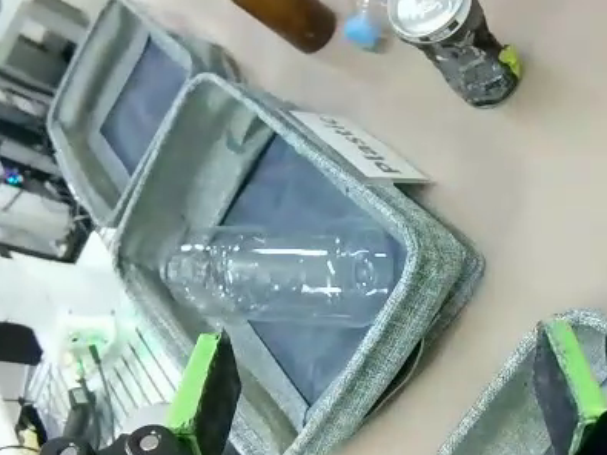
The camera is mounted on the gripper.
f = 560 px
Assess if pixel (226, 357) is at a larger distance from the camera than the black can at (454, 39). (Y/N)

N

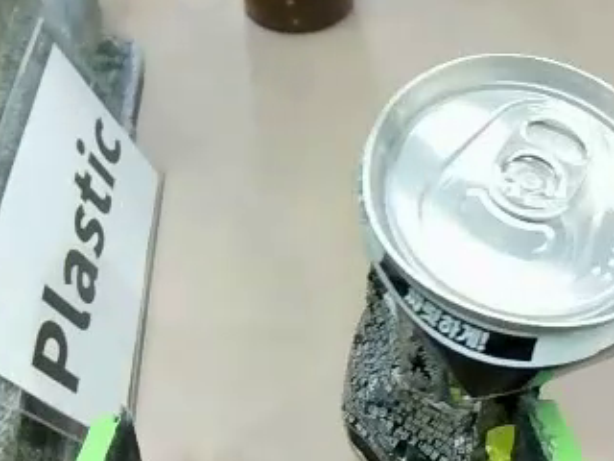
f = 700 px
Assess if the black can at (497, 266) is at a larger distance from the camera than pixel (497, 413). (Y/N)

N

